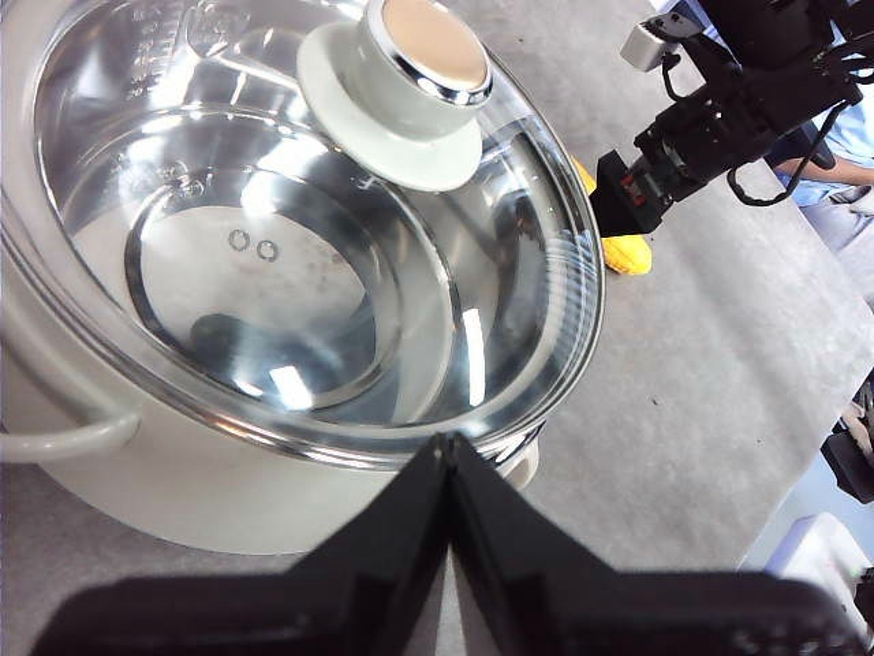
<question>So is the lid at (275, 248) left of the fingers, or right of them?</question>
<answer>left</answer>
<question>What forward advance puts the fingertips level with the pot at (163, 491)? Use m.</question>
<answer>approx. 0.052 m</answer>
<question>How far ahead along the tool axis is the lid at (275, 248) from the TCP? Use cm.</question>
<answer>approx. 19.3 cm</answer>
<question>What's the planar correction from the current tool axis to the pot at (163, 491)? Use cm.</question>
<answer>left 9.0 cm, down 4.6 cm</answer>
